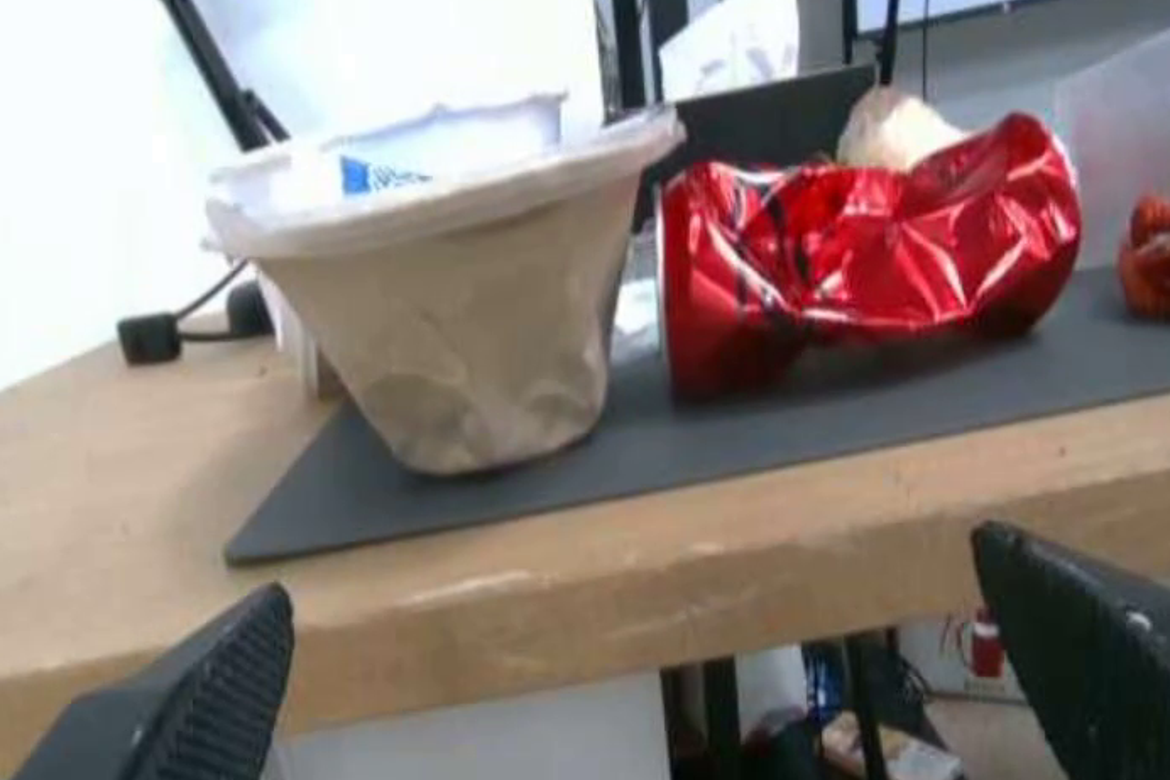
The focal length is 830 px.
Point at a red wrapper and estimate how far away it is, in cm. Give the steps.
Pixel: (820, 252)
Edge pixels: (664, 286), (1080, 220)
Apparent size = sqrt((1080 - 664)**2 + (286 - 220)**2) = 421 px
Physical size ~ 12.3 cm
Distance from the camera = focal length * physical size / apparent size = 830 * 12.3 / 421 = 24.2 cm
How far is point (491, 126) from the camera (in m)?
0.437
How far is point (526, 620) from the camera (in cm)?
18.6
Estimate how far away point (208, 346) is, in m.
0.616
